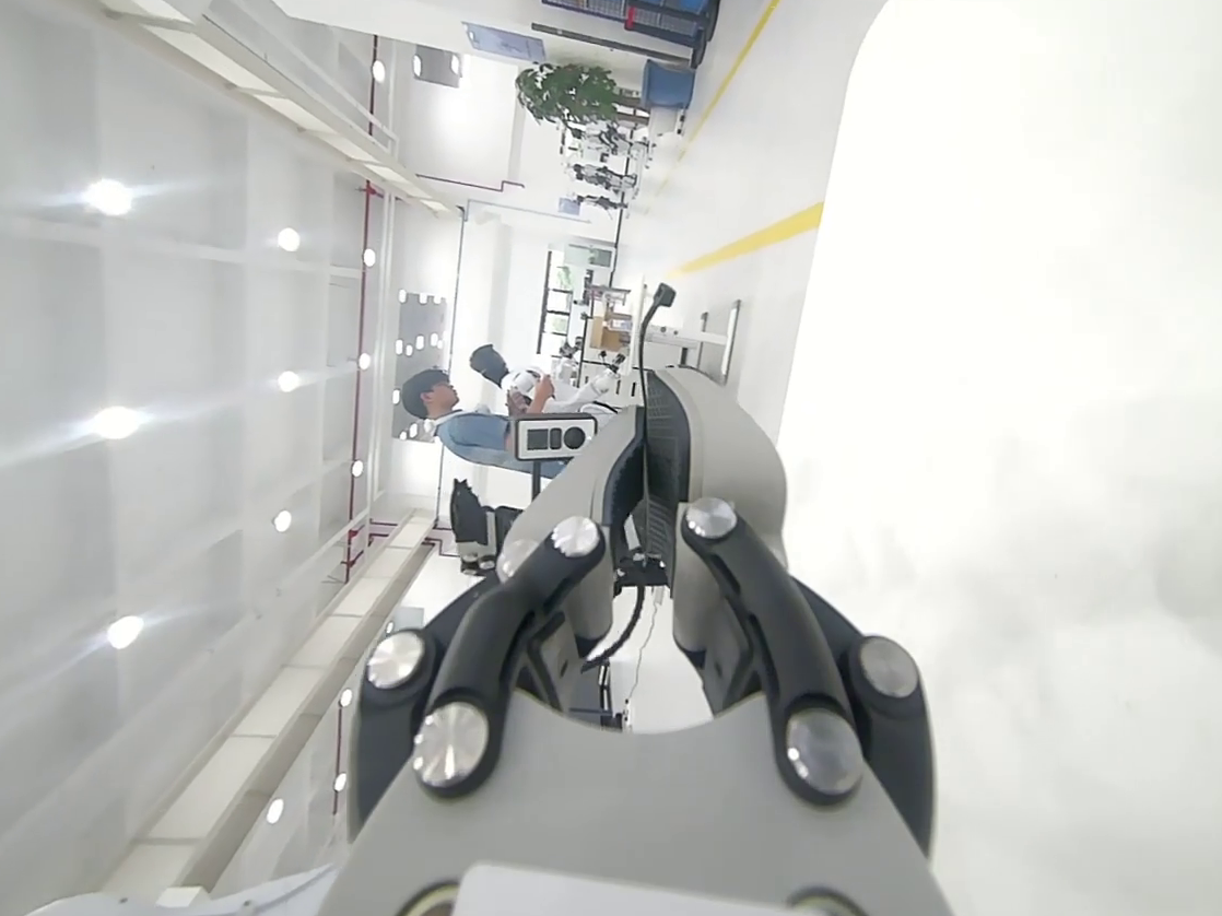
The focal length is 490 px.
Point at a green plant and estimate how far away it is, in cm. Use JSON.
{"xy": [568, 95], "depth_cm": 505.6}
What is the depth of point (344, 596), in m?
6.196
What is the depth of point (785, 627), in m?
0.072
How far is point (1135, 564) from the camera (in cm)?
18.4
